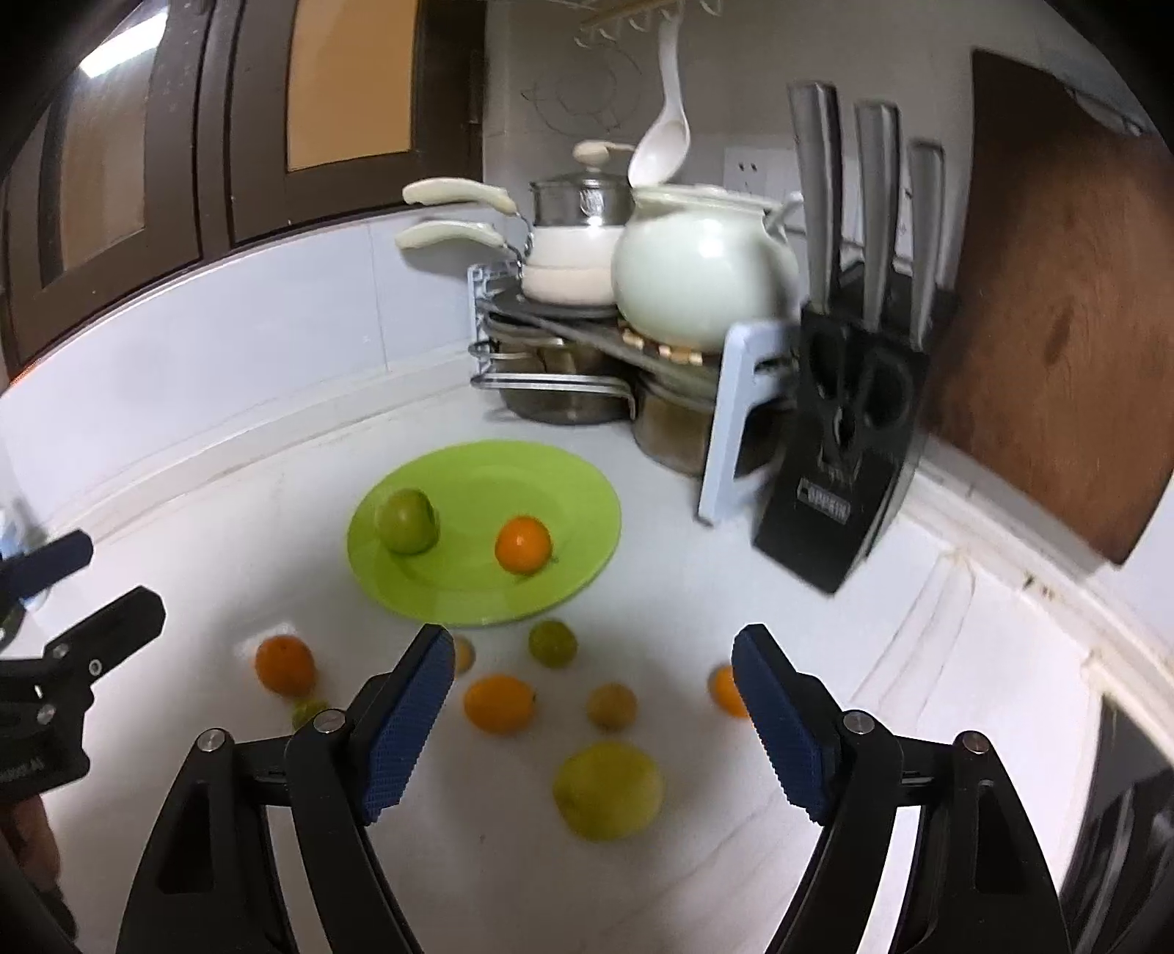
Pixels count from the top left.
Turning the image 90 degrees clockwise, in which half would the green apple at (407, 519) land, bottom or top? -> top
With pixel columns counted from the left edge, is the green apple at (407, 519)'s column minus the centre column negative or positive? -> negative
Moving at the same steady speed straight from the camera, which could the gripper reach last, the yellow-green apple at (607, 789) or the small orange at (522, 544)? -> the small orange
